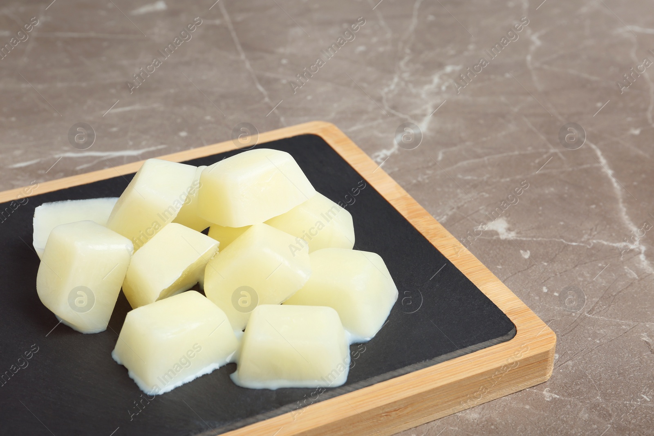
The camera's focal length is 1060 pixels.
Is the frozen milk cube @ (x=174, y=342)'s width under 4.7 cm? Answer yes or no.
yes
